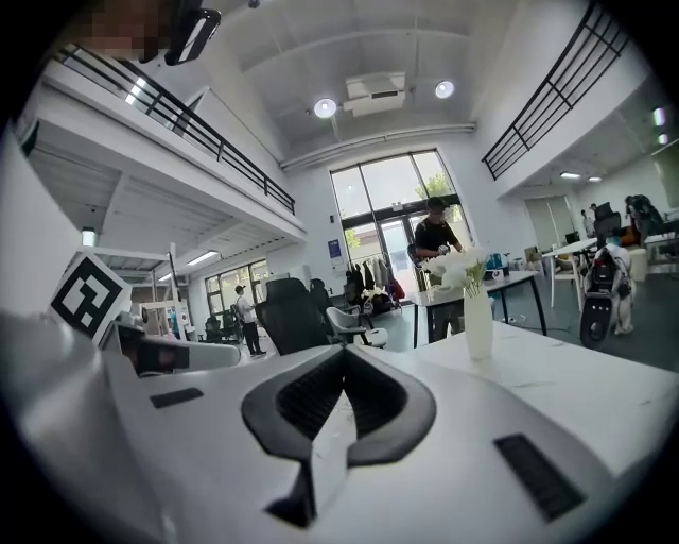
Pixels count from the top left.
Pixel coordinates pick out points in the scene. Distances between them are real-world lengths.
Length of the straight line joining point <359, 223> and point <298, 142>? Tell me briefly. Straight line: 3.37 m.
How far away from the viewer does point <460, 191> sit? Answer in a sentence. The depth is 3.53 m.
Work out how far point <420, 174> is from point <400, 332>. Tell me briefly. Best guess: 4.27 m.
Checking: how far is point <400, 332> from my camera right now? Tell me briefly. Estimated at 2.53 m.
Estimate depth: point <298, 142>. Answer in a sentence. I'd estimate 4.23 m.
How far into the scene is point <384, 185>, counting from the camera? Answer in a sentence. It's about 4.19 m away.
